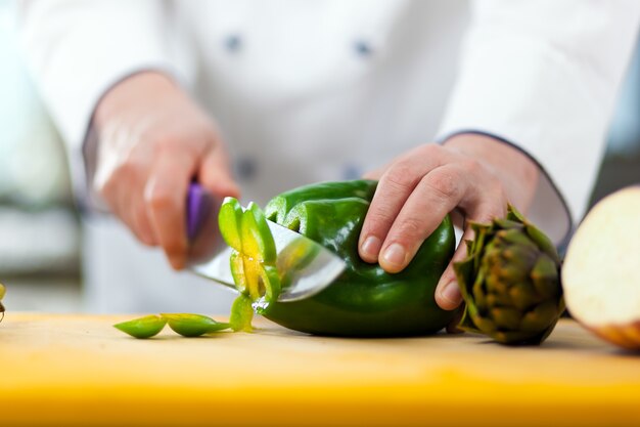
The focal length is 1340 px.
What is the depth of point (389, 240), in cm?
74.6
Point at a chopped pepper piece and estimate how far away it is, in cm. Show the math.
Pixel: (249, 260)
Edge pixels: (235, 199), (249, 330)
Apparent span = sqrt((249 - 235)^2 + (330 - 199)^2) = 132 px
Real span: about 7.5 cm
Depth = focal length * real span / apparent span = 1340 * 7.5 / 132 = 76.1 cm
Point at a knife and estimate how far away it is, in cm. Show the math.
Pixel: (284, 240)
Edge pixels: (188, 227), (333, 279)
Apparent span = sqrt((333 - 188)^2 + (279 - 227)^2) = 154 px
Real span: about 8.8 cm
Depth = focal length * real span / apparent span = 1340 * 8.8 / 154 = 76.6 cm
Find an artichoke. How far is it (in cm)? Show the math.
Pixel: (510, 282)
Edge pixels: (508, 207), (517, 343)
Apparent span = sqrt((517 - 508)^2 + (343 - 207)^2) = 136 px
Real span: about 7.2 cm
Depth = focal length * real span / apparent span = 1340 * 7.2 / 136 = 70.9 cm
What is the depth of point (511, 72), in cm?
98.8
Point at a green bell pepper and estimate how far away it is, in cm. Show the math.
Pixel: (360, 279)
Edge pixels: (276, 197), (433, 332)
Apparent span = sqrt((433 - 276)^2 + (332 - 197)^2) = 207 px
Real span: about 11.7 cm
Depth = focal length * real span / apparent span = 1340 * 11.7 / 207 = 75.7 cm
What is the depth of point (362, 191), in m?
0.790
